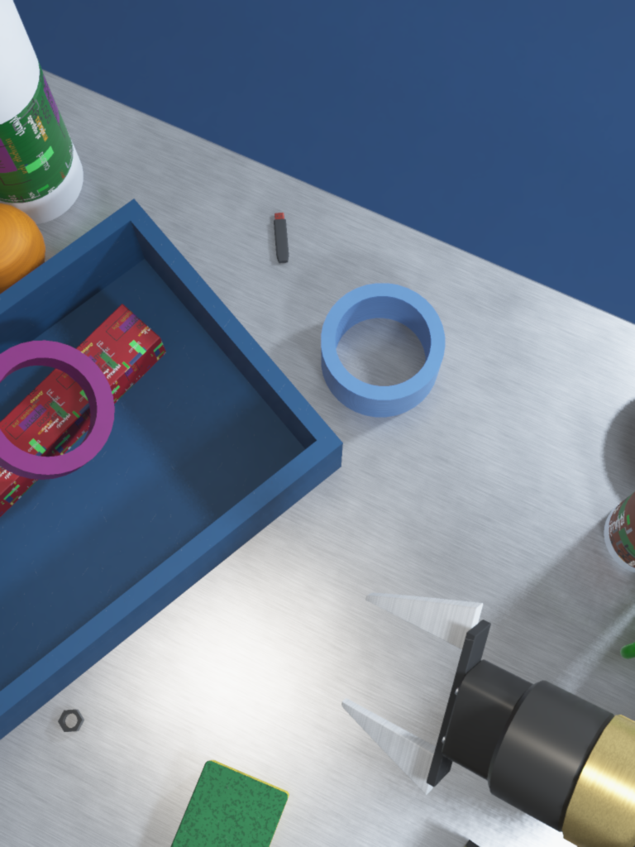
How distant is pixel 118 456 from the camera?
88.6cm

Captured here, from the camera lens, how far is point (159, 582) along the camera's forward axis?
0.786 meters

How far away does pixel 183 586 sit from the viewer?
837 millimetres

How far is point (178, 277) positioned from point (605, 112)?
4.689 feet

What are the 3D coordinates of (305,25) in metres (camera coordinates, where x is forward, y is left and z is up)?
(2.095, 0.023, 0.762)

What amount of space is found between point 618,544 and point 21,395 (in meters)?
0.492

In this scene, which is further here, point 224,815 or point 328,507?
point 328,507

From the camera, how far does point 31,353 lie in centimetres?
82.1

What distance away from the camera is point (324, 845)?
2.649 feet

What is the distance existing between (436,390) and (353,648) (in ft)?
0.726

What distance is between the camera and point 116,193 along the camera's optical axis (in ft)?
3.131

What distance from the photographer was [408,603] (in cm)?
64.4

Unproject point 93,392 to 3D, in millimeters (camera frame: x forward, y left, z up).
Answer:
(835, 171, 24)

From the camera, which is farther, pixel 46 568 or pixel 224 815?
pixel 46 568

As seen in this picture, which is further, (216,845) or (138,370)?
(138,370)

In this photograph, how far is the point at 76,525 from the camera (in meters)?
0.871

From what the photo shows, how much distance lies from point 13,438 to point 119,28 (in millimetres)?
1467

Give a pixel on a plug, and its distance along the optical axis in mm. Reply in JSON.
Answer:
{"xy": [281, 237], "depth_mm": 935}
